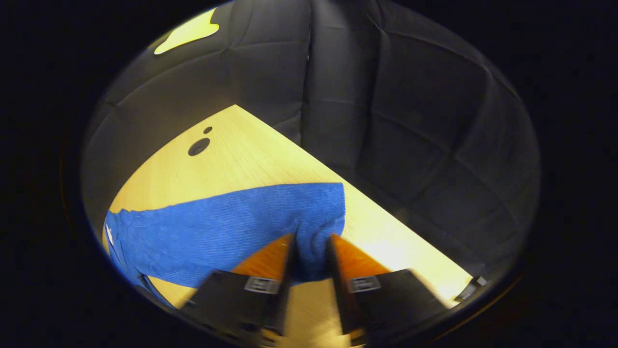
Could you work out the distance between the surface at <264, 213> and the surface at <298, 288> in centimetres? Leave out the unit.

9.7

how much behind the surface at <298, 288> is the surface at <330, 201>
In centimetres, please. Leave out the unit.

4.9

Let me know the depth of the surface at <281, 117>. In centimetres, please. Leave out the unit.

55.0

